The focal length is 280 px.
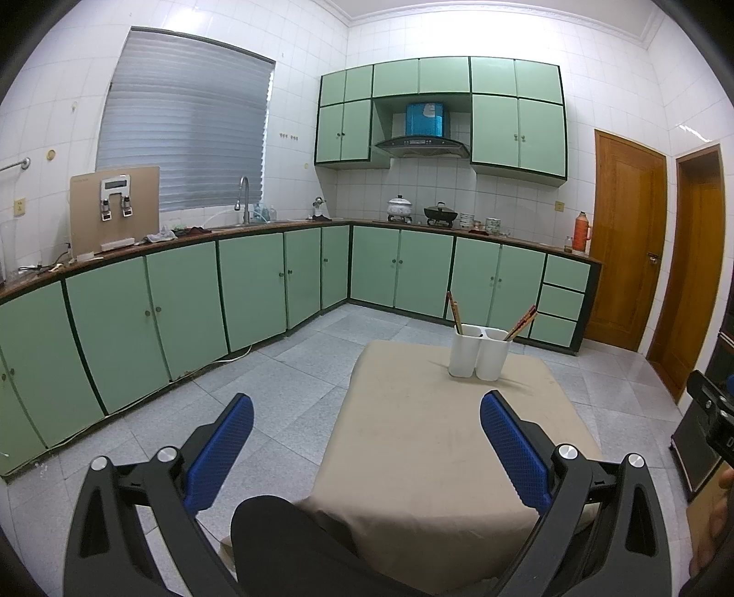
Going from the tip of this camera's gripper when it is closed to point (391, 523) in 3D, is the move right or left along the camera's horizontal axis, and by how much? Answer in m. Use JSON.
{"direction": "right", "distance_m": 0.036}

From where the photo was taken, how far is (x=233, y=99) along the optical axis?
61.40 inches

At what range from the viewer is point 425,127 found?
6.837 feet

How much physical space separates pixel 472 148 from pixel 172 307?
2.32m

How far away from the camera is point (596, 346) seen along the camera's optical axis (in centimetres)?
200.3

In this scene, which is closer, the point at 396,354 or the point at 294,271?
the point at 396,354

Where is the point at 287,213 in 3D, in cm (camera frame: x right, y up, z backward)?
(-74.3, 93.3, -246.0)

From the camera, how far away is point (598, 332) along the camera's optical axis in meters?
2.08

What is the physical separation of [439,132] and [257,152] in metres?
1.58

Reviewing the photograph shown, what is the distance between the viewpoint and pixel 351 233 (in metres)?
2.50

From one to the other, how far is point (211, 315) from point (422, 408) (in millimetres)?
1315

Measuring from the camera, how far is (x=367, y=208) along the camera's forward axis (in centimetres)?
292.8

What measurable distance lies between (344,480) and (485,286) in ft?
6.51

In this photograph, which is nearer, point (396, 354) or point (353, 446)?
point (353, 446)

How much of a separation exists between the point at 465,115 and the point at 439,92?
1.547 feet

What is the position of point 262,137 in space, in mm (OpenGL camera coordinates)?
(-891, 1491, -1950)

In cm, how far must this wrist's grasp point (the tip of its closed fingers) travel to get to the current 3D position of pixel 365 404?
48.8

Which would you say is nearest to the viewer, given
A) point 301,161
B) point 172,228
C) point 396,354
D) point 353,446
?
point 353,446

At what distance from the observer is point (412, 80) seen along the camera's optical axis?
1831 mm

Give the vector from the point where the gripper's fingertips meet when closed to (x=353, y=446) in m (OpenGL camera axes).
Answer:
(-0.023, -0.209, -0.344)

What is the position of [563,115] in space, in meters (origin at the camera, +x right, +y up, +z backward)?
(1.517, 1.523, -1.361)

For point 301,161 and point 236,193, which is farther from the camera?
point 301,161

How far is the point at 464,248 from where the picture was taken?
205.9 centimetres

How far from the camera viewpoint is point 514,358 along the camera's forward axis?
796mm

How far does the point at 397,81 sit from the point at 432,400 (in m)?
2.62

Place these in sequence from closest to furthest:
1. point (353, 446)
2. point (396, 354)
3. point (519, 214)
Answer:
point (353, 446), point (396, 354), point (519, 214)

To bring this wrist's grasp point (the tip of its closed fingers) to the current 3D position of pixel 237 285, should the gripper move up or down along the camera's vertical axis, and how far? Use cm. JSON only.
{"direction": "up", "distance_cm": 19.3}
